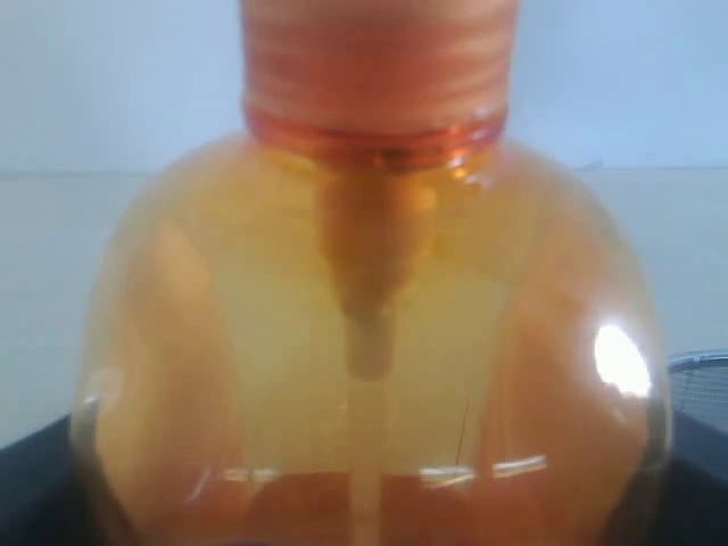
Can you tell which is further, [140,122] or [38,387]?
[140,122]

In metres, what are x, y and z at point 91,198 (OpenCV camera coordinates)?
(-0.250, -0.045, 0.523)

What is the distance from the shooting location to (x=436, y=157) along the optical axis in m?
0.534

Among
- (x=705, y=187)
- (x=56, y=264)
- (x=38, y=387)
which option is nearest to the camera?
(x=38, y=387)

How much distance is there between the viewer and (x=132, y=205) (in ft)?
1.637

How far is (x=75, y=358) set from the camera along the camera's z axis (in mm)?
340

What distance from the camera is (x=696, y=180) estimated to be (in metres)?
0.586

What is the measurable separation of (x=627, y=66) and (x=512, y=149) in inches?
4.85

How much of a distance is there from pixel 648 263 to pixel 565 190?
0.383 feet

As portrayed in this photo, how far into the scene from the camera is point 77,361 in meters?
0.338

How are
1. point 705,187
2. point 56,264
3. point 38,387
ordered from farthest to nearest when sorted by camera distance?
point 705,187
point 56,264
point 38,387

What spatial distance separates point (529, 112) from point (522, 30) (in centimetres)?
7.7

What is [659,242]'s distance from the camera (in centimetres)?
47.6

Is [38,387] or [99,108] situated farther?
[99,108]

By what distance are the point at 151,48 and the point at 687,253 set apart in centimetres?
49.3

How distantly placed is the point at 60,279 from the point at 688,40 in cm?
56.3

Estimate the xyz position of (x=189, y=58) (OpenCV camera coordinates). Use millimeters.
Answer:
(-156, -171, 512)

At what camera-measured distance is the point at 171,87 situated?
52.6 cm

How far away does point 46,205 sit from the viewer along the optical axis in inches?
20.06

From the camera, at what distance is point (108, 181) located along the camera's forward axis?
1.818 feet

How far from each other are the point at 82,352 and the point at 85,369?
0.016 meters

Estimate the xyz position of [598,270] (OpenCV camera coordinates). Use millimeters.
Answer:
(183, 18, 435)

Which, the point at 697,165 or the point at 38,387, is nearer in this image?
the point at 38,387
